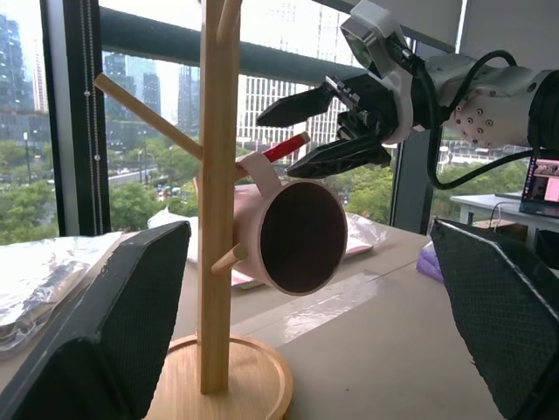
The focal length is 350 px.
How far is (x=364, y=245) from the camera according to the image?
63.6cm

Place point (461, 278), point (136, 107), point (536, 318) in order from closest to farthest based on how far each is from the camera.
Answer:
point (536, 318) < point (461, 278) < point (136, 107)

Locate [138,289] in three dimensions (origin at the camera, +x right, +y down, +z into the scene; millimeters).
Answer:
(-28, 16, 68)

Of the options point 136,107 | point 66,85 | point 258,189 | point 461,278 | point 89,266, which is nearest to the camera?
point 461,278

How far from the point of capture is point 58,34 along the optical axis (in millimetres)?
680

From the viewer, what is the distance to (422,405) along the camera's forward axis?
28.5 cm

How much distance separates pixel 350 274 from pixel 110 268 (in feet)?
1.689

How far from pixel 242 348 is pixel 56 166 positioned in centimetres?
68.6

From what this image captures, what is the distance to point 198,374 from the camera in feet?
0.926

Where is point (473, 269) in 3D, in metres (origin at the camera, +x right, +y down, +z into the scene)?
(0.045, 0.014, 0.079)

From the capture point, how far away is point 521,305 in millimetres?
64

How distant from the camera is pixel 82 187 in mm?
769

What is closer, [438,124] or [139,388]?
[139,388]

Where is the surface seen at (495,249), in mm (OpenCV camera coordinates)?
(46, 8, 72)

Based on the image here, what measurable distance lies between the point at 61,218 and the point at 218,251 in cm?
73.9

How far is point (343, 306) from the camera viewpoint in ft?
1.478

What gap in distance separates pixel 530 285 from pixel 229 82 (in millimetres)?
200

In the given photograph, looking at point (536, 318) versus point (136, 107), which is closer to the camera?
point (536, 318)

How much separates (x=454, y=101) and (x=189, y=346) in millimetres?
326

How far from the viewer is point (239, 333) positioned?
376mm

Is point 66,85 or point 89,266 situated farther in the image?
point 66,85

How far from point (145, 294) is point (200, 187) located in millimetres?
179

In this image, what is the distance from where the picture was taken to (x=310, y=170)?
0.277 m
